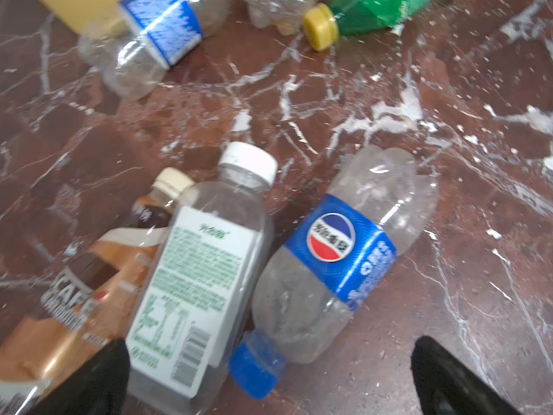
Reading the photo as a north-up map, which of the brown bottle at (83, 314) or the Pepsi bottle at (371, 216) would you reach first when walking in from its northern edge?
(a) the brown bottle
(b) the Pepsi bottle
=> (b) the Pepsi bottle
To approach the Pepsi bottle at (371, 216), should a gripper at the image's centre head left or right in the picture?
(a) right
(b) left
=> (a) right
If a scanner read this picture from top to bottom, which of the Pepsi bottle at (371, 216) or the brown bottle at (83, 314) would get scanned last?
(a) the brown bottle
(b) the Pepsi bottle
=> (a) the brown bottle
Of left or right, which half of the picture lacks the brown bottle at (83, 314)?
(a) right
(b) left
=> (a) right
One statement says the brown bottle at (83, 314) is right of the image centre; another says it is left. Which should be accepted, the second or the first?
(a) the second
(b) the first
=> (a) the second
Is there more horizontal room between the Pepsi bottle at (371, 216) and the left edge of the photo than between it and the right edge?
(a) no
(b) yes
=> (b) yes
